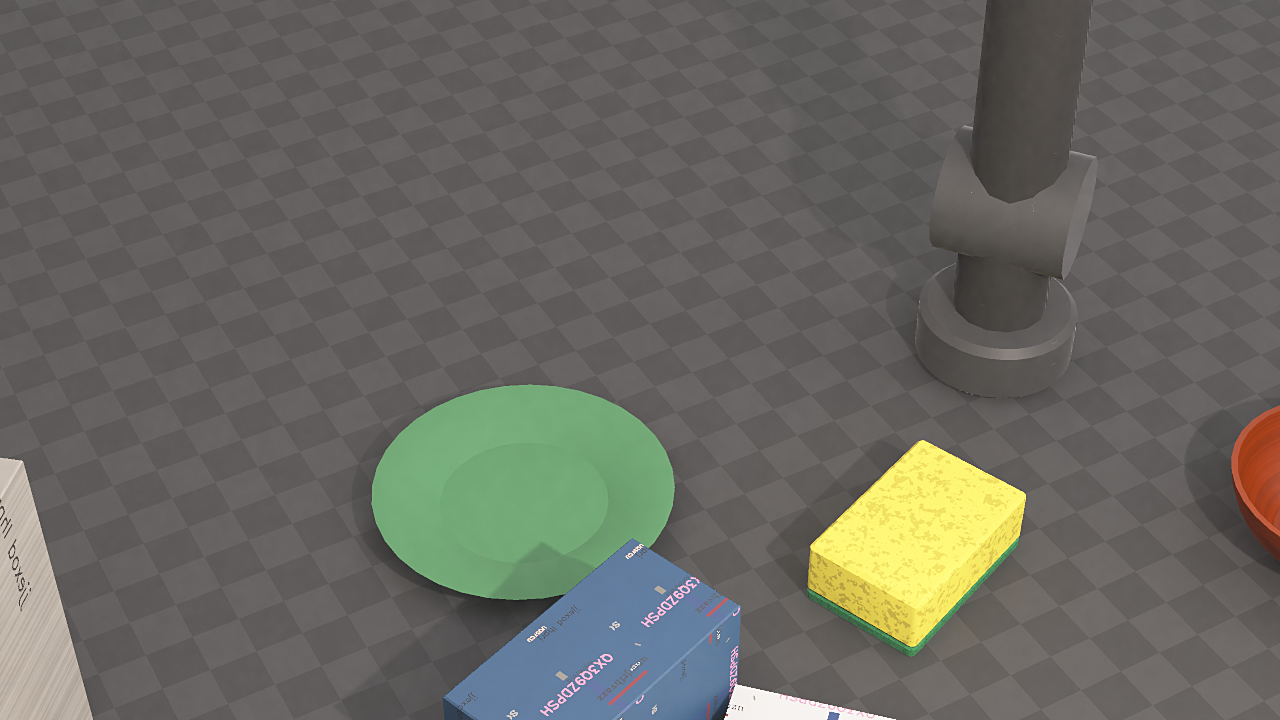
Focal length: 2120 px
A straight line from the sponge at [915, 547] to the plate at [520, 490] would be 8.1 inches long.
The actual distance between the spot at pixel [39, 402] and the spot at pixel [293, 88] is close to 12.3 inches.
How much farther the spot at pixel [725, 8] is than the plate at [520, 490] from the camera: 13.6 inches.
